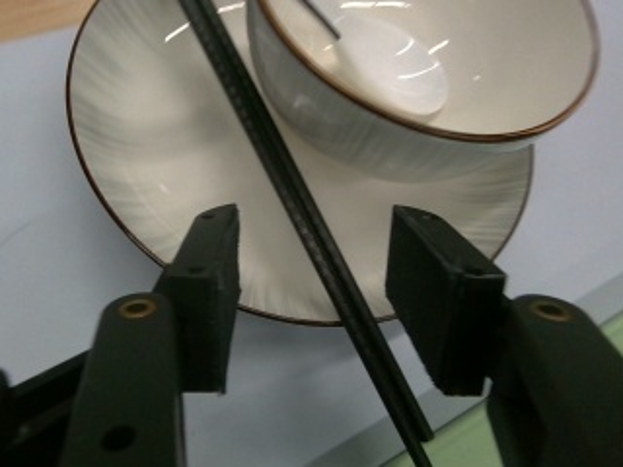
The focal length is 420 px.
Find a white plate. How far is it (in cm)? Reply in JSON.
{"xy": [164, 150], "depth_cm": 17.0}
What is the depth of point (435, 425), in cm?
15.4
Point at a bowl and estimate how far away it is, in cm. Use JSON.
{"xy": [511, 49], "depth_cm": 15.9}
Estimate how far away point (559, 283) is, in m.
0.188
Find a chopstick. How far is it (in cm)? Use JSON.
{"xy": [370, 345], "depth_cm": 12.8}
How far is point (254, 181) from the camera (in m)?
0.173
